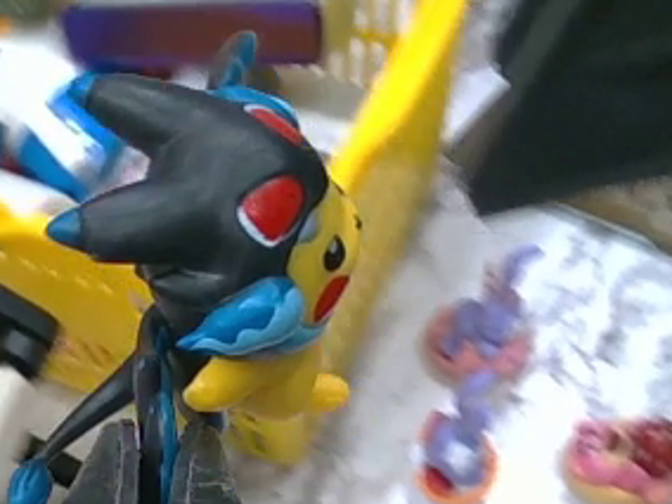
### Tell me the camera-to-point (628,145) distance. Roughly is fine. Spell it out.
eighteen centimetres

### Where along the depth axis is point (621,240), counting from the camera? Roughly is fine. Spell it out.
sixty-six centimetres

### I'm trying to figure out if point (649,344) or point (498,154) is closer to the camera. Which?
point (498,154)

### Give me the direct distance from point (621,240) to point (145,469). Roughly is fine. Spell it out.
fifty-nine centimetres

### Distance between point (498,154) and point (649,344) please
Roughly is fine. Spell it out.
forty-five centimetres

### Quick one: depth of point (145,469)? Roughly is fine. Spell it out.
twelve centimetres

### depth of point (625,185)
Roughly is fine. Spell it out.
nineteen centimetres

